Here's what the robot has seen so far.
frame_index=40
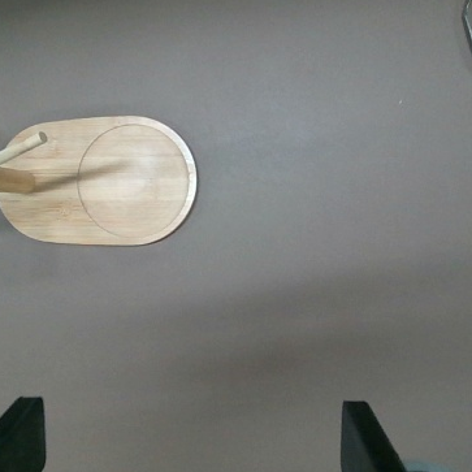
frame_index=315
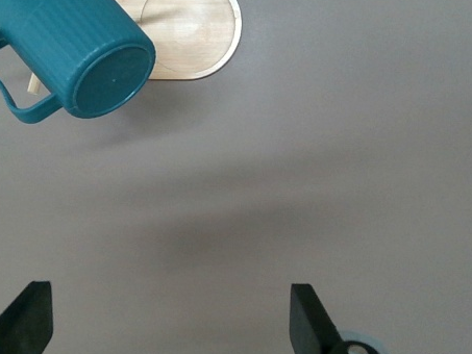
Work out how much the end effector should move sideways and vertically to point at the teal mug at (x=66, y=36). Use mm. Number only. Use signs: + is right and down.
[-73, -119]
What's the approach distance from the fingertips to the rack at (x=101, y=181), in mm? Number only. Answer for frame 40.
379
